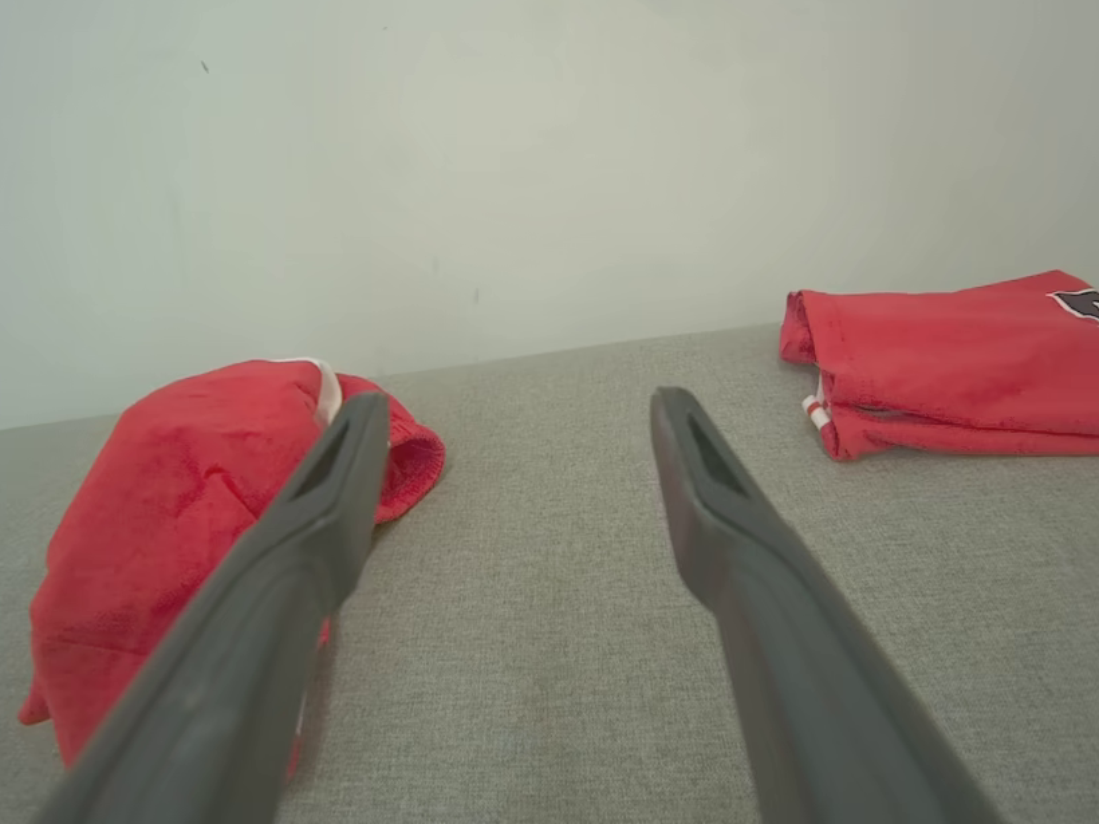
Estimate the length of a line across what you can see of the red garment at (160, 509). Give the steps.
Real size ~ 15.7 cm
Endpoints: (33, 666), (281, 361)
Apparent size = sqrt((281 - 33)**2 + (666 - 361)**2) = 393 px
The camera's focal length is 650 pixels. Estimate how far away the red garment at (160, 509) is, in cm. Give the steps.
Depth = focal length * real size / apparent size = 650 * 15.7 / 393 = 26.0 cm
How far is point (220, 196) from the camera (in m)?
0.61
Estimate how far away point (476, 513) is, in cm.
32.4
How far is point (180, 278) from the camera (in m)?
0.65
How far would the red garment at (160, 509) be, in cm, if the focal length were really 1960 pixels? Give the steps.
Depth = focal length * real size / apparent size = 1960 * 15.7 / 393 = 78.3 cm
